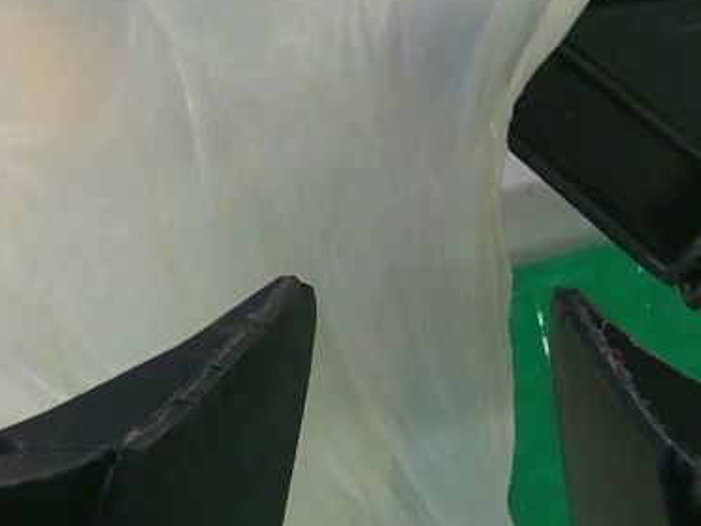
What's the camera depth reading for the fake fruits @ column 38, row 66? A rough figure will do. 329 millimetres
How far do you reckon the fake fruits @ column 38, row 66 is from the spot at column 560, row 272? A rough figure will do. 234 millimetres
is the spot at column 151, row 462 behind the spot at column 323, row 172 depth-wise no
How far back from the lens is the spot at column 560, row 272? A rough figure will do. 366 millimetres
